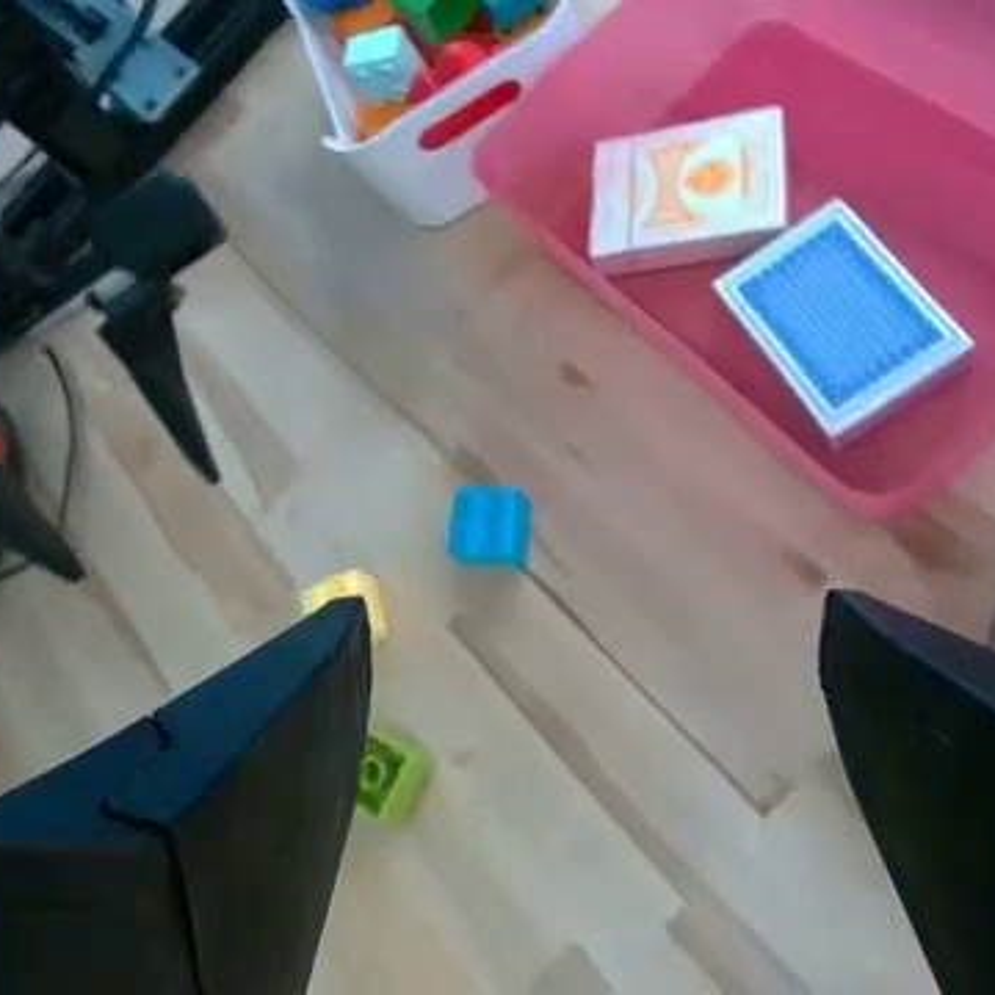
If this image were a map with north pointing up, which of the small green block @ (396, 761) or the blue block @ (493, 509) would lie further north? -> the blue block
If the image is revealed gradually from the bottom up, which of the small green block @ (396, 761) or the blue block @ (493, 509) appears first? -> the small green block
